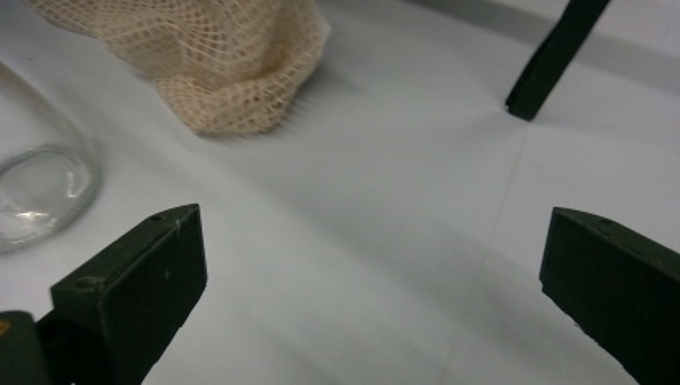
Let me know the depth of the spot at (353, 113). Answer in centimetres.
19.7

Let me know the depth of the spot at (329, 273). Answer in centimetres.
14.7

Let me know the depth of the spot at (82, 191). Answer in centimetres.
16.9

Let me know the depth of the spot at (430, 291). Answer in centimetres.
14.3

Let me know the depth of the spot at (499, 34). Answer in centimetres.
23.8

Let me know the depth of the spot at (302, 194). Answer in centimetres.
16.7

